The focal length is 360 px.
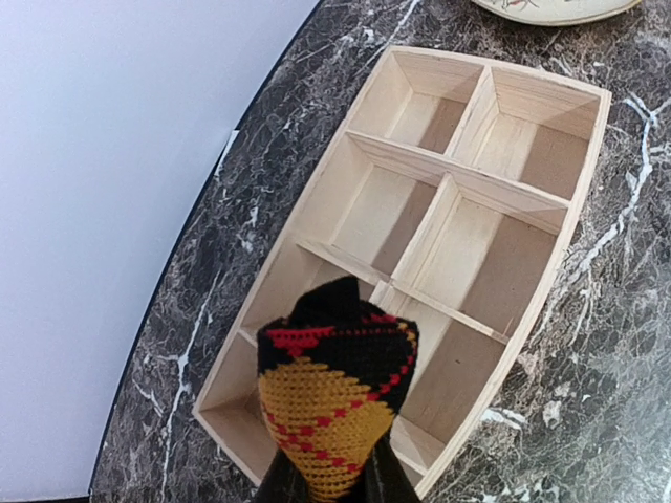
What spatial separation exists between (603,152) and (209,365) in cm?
36.1

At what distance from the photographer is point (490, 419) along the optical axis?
0.612ft

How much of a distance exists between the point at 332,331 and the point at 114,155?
334mm

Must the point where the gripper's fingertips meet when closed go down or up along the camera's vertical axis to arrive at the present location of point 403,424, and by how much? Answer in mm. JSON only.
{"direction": "down", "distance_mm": 54}

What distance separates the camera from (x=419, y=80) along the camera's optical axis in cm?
24.6

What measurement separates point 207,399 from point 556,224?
25.4 cm

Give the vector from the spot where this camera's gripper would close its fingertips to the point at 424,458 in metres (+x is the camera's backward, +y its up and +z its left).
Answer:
(-0.073, -0.056, -0.049)

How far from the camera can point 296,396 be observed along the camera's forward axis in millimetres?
68

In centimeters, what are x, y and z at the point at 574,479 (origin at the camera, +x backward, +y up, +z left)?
(-14.8, -13.4, -14.6)

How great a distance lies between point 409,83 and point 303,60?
0.513 ft

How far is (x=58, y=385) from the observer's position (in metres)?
0.325

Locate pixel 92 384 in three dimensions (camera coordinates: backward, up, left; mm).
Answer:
(-362, -162, 290)

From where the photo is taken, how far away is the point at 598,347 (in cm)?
16.5

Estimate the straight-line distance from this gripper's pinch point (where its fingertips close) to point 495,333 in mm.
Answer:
135

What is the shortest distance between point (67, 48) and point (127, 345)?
1.099 ft

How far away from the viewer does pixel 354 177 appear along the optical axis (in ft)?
0.846

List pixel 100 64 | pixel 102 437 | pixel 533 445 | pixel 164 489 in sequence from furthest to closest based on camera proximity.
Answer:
pixel 102 437
pixel 164 489
pixel 100 64
pixel 533 445

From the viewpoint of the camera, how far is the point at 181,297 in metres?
0.350

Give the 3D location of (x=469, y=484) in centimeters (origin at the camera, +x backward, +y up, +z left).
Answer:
(-18.0, -14.4, -8.8)

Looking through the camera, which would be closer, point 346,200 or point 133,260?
point 346,200

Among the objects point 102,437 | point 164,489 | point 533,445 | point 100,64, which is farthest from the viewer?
point 102,437

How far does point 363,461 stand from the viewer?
67 mm

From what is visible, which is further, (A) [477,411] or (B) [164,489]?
(B) [164,489]

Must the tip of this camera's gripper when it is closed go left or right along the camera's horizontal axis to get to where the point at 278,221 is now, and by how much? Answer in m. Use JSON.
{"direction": "left", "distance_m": 0.044}

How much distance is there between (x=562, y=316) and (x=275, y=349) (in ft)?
0.615

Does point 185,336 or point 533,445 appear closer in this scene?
point 533,445

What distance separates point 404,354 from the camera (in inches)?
2.97
